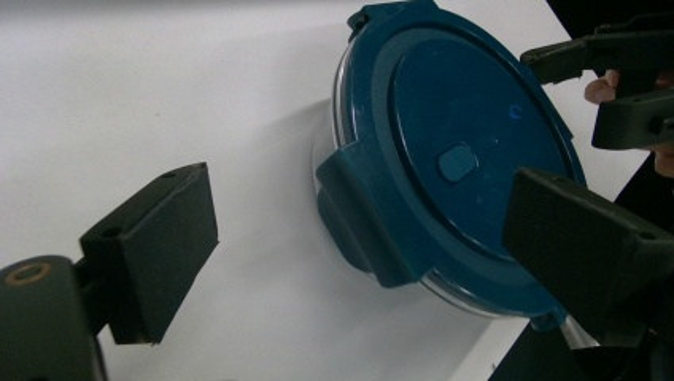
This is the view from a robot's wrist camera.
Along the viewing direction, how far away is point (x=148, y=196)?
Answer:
~76mm.
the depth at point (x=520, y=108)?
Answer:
~175mm.
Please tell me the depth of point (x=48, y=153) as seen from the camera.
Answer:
~132mm.
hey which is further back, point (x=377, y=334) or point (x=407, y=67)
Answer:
Point (x=377, y=334).
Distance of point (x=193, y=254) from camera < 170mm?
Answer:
Yes.
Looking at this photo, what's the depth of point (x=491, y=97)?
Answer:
~166mm.
